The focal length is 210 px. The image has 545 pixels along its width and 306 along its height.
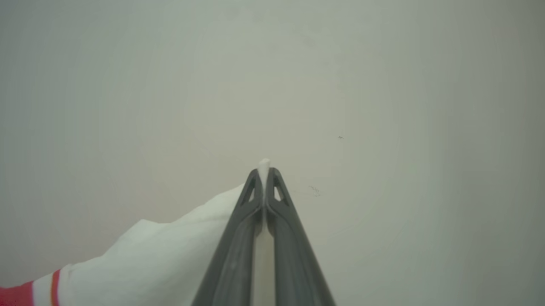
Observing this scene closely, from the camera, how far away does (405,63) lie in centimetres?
40.0

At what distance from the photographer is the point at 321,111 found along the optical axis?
0.40 meters

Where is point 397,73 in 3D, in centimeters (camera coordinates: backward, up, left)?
(-39.8, 18.8, -24.3)

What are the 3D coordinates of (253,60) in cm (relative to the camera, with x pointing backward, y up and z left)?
(-39.5, 20.7, 3.9)

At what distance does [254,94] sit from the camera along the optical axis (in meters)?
0.40

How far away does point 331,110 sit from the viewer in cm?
39.7

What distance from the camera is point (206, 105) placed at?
1.317 feet

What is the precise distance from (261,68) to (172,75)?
0.565ft

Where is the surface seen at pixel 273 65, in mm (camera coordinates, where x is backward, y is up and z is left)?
(-397, 199, 0)

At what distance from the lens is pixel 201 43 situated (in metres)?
0.39

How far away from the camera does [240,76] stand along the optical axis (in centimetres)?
39.5

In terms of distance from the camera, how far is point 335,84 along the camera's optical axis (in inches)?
15.59

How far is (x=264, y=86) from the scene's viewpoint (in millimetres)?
397
